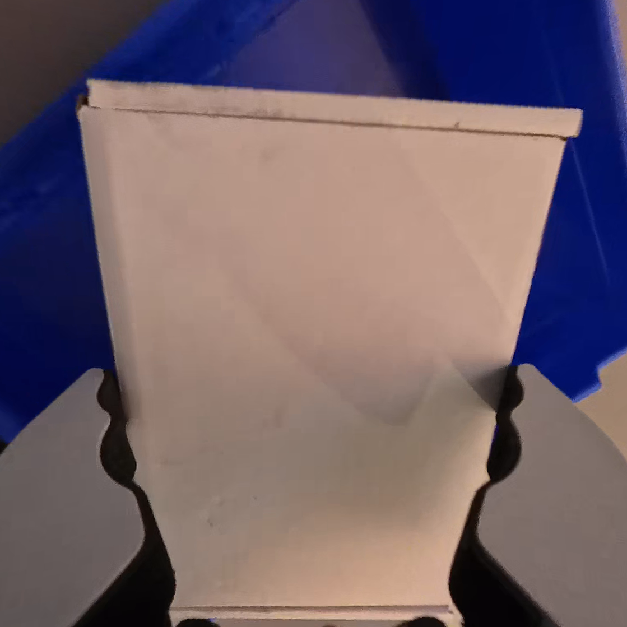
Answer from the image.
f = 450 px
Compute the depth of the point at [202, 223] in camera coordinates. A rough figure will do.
11 centimeters

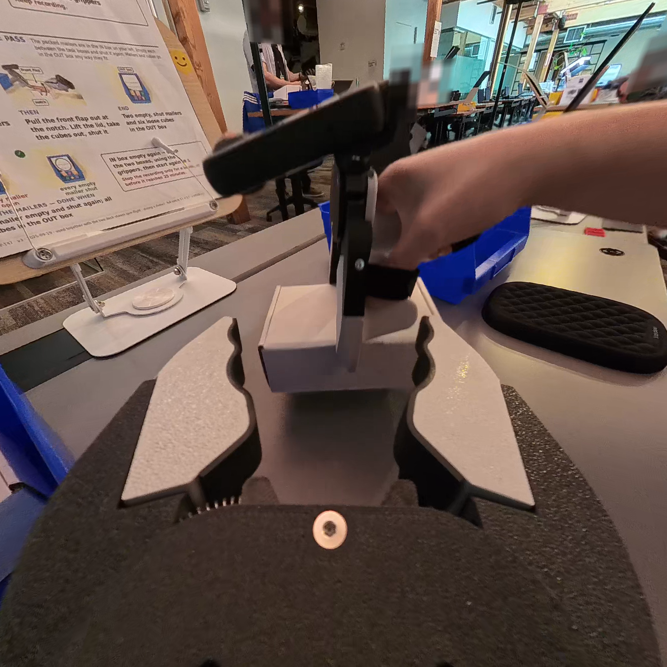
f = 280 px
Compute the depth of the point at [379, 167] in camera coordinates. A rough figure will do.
145 centimeters

